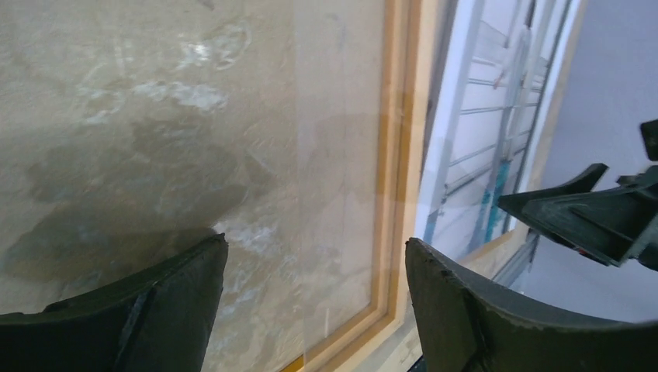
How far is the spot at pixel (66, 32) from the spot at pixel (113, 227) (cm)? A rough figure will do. about 6cm
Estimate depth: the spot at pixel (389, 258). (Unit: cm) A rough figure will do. about 25cm
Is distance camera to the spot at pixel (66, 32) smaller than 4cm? no
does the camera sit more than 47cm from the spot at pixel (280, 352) no
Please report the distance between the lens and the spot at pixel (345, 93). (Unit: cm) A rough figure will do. about 18cm
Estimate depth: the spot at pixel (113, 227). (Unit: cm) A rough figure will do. about 12cm
